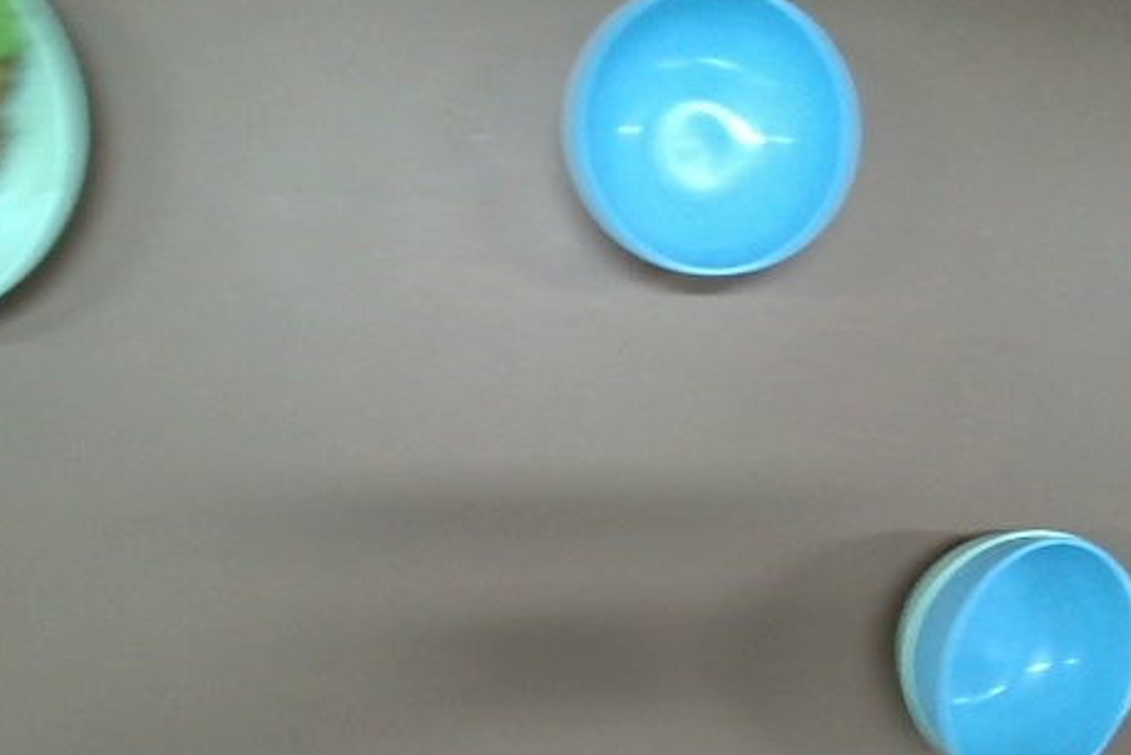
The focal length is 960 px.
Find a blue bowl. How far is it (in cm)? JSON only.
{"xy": [1048, 667], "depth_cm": 54.2}
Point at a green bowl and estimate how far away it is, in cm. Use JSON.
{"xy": [909, 639], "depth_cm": 50.8}
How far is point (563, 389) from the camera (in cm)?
50.6
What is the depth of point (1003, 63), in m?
0.515
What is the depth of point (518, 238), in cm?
49.4
